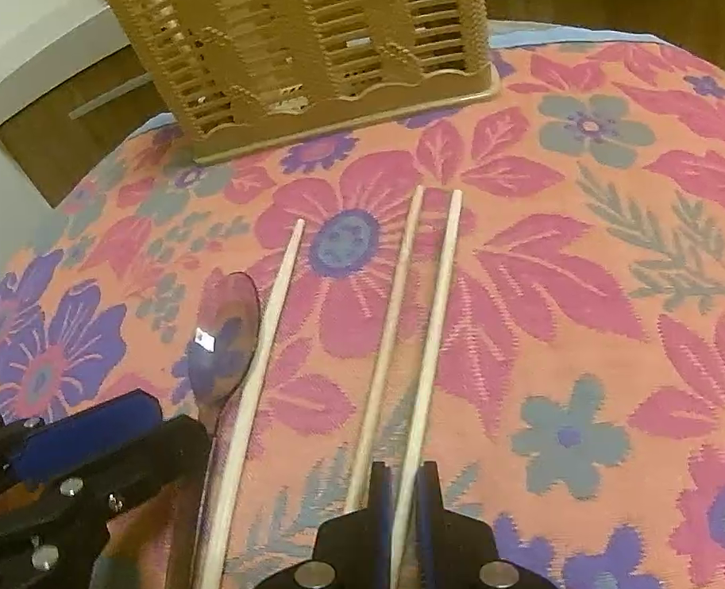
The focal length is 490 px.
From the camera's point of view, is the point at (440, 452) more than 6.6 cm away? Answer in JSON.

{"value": true}

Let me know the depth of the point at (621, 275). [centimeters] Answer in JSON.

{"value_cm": 15.6}

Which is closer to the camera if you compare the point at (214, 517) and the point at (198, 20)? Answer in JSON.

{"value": "point at (214, 517)"}

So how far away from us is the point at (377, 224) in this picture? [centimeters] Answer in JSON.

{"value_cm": 20.3}

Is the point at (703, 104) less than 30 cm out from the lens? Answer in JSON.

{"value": true}

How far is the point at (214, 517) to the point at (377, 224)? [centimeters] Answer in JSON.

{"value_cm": 13.0}

